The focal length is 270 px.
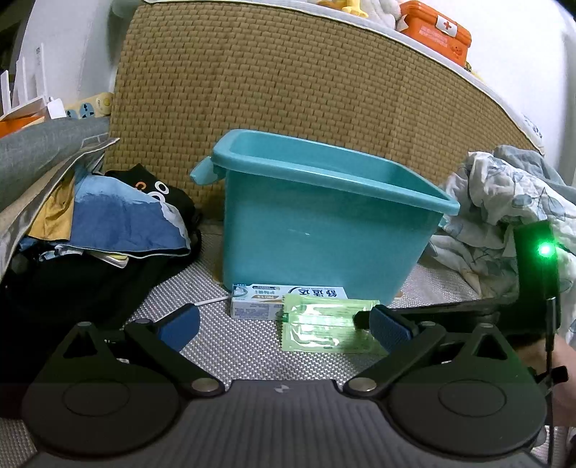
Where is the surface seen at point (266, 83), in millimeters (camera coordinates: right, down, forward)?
(-30, -266, 397)

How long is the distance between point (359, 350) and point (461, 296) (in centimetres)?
23.1

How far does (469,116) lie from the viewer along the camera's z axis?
45.8cm

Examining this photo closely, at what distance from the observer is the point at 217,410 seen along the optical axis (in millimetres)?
49

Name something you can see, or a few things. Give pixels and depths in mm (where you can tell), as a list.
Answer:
- packet (324, 324): 246 mm
- orange first-aid box (435, 31)
- bin (316, 237): 252 mm
- woven headboard (288, 89): 406 mm

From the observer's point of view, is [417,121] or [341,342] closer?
[341,342]

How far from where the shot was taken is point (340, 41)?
14.88 inches

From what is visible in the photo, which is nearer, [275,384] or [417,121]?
[275,384]

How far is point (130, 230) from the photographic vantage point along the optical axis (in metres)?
0.27

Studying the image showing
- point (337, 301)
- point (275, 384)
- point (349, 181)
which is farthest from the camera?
point (337, 301)

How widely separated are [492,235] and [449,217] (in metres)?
0.09

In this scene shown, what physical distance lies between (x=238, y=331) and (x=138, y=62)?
1.520 ft

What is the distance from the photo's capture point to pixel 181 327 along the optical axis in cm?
10.9

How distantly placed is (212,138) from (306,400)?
1.441 ft

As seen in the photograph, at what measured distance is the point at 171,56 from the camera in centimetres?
35.1

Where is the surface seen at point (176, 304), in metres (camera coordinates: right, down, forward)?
(-0.111, 0.064, 0.255)

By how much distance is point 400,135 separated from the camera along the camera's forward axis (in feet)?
1.50

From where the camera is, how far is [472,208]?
1.219 ft
